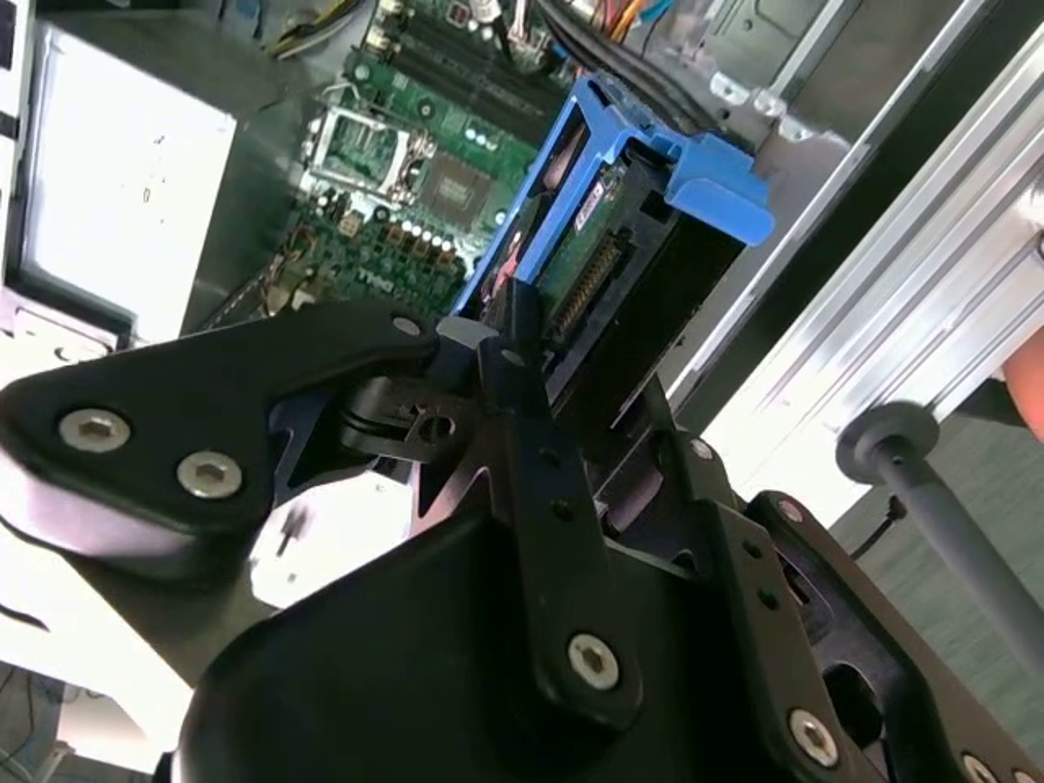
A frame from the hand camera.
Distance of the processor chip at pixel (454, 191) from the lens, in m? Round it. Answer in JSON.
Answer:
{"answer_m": 0.42}
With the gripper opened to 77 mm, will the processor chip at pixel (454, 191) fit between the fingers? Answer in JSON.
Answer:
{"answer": true}
